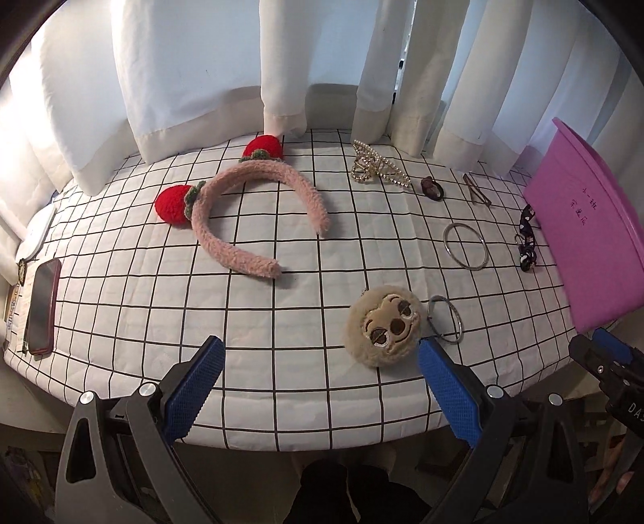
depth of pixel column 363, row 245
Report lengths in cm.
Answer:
27.1 cm
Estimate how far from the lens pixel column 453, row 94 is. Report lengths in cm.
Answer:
26.9 cm
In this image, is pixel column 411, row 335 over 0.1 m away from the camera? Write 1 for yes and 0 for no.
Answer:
1
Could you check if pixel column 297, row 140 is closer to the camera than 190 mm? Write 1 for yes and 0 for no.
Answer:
0
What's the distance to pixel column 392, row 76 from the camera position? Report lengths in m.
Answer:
0.254 m
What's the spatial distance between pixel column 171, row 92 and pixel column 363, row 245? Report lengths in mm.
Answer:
346 mm
